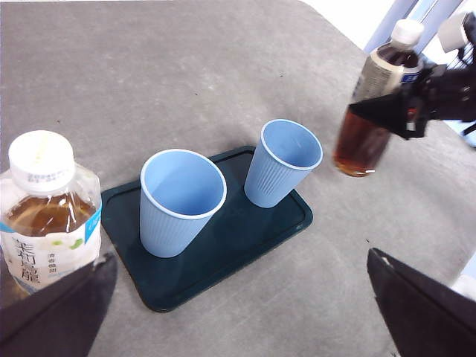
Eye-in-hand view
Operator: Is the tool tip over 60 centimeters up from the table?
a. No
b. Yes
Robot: a
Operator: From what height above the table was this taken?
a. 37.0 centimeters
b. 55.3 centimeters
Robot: a
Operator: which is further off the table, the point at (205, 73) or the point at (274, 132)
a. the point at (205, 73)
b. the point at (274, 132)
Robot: b
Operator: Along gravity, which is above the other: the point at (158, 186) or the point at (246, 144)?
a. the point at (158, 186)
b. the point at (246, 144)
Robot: a
